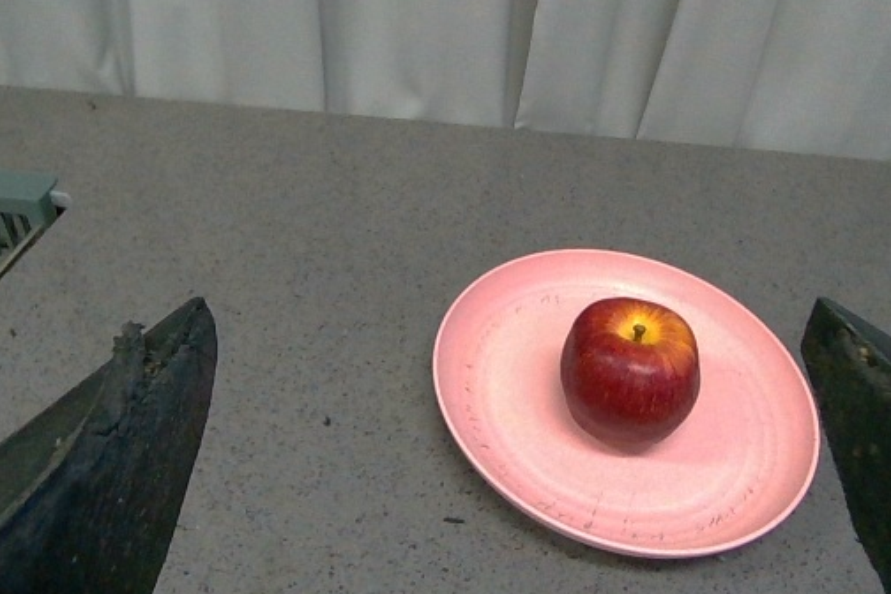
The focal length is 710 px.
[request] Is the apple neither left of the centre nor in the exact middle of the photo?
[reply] yes
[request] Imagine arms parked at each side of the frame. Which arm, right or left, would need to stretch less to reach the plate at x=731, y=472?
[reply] right
